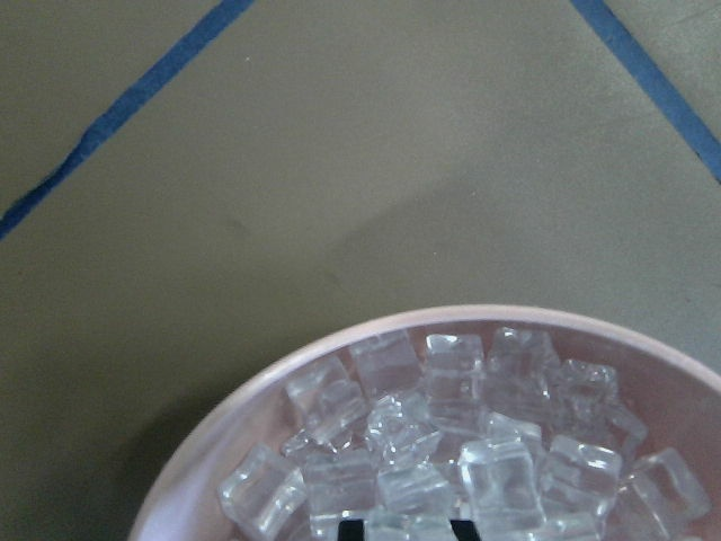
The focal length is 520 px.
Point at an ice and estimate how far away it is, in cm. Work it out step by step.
Location: (264, 490)
Edge pixels: (236, 470), (289, 517)
Apparent size = sqrt((289 - 236)^2 + (517 - 470)^2) = 71 px
Real size: about 2.5 cm
Depth = focal length * real size / apparent size = 520 * 2.5 / 71 = 18.3 cm
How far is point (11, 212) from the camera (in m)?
0.23
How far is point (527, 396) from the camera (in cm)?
18.1
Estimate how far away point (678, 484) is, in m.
0.18
